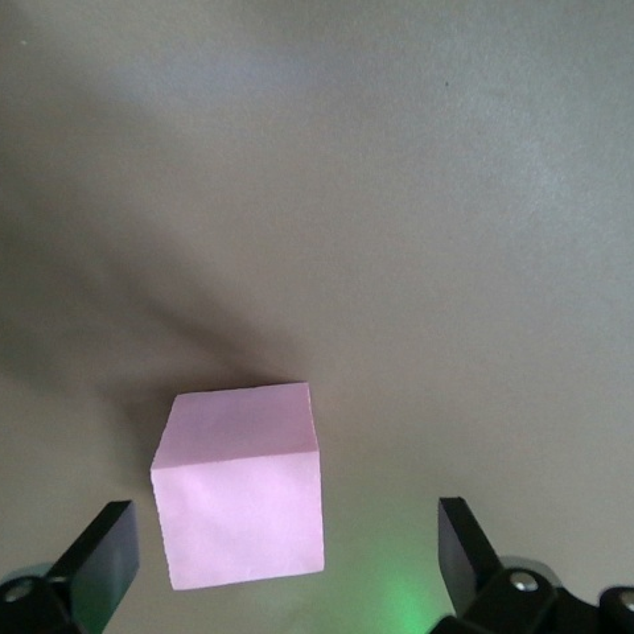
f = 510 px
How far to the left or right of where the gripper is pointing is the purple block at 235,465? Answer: I'd say 2.1 centimeters to the left.
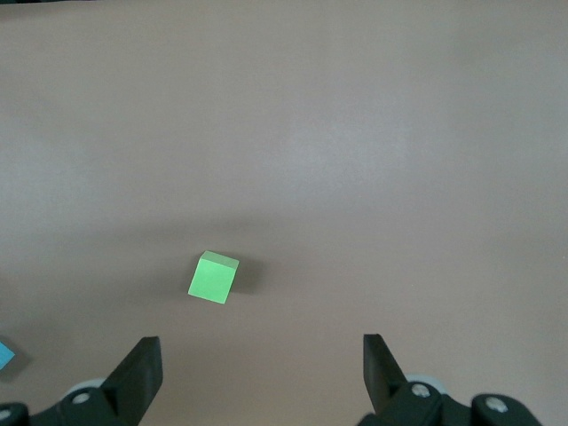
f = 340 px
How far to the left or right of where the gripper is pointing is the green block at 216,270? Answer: I'd say 9.4 centimeters to the left.
